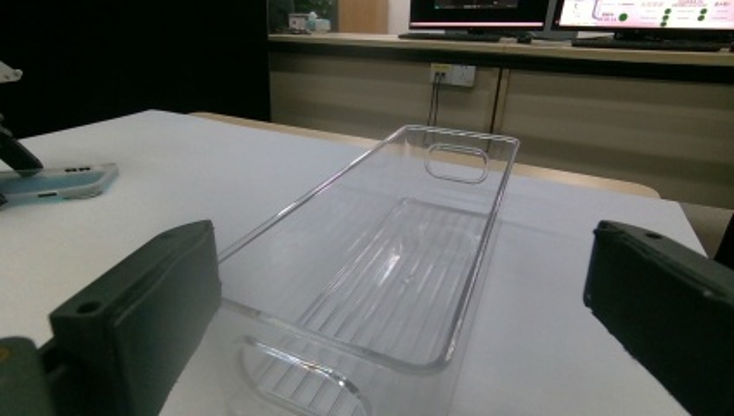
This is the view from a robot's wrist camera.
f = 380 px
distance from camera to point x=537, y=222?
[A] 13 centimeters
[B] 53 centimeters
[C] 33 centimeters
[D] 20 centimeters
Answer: [C] 33 centimeters
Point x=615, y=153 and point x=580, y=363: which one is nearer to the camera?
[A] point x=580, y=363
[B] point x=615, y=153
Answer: [A] point x=580, y=363
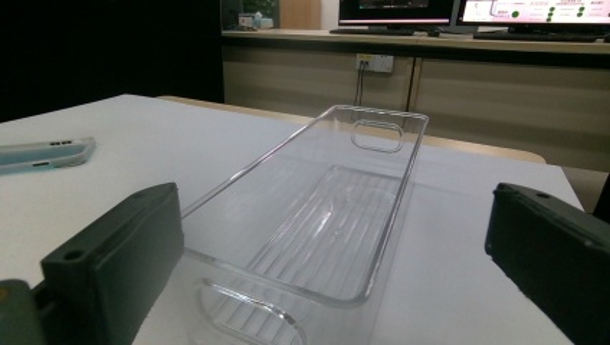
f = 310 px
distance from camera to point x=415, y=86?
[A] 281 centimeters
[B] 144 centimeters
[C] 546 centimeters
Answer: [B] 144 centimeters
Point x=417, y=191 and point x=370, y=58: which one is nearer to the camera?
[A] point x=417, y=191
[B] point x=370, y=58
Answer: [A] point x=417, y=191
